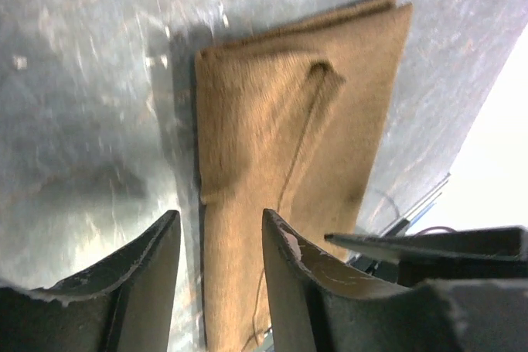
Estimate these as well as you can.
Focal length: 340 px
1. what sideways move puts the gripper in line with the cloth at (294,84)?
Should be 3.5 centimetres right.
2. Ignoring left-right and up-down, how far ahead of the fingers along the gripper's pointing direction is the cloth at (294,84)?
Around 5.0 centimetres forward.
